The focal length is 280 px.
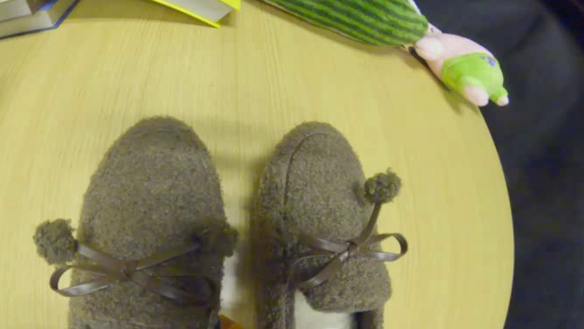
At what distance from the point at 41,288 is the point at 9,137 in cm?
14.8

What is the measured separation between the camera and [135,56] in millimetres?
222

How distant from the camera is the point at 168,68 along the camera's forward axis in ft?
0.748

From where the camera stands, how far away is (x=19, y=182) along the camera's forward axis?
0.133 metres

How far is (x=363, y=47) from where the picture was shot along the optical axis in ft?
1.219

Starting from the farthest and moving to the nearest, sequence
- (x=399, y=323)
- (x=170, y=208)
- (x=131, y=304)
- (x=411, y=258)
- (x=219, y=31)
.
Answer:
(x=219, y=31) > (x=411, y=258) > (x=399, y=323) > (x=170, y=208) > (x=131, y=304)

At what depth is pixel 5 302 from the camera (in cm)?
9.1

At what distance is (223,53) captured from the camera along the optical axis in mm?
260

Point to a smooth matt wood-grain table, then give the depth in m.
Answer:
(240, 77), 0.252 m

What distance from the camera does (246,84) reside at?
9.85 inches

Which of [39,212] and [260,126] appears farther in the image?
[260,126]

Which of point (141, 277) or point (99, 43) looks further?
point (99, 43)

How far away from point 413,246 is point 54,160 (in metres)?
0.324

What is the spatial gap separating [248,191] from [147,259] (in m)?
0.117

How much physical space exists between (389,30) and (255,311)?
15.28 inches

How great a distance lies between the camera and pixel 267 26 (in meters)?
0.311

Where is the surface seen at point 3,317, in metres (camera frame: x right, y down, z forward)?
(-0.192, 0.118, 0.084)

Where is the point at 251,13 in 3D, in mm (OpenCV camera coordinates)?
(-32, -229, 316)
